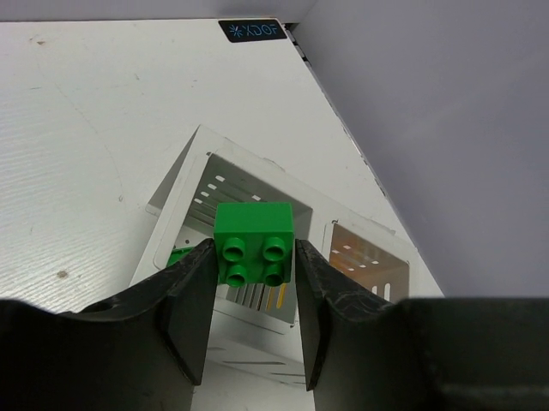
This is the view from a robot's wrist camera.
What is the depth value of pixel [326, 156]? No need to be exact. It's about 0.44 m away.
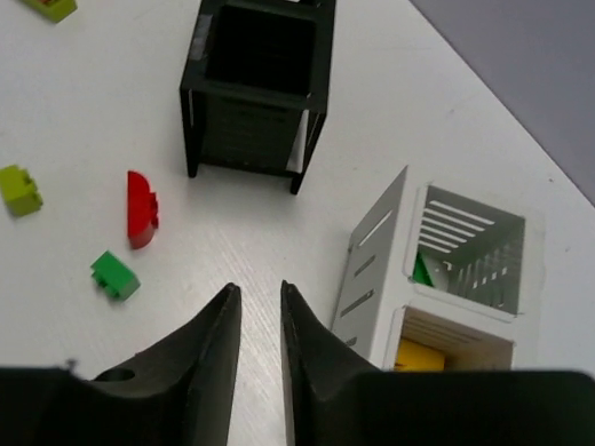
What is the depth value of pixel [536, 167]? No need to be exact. It's about 0.51 m away.
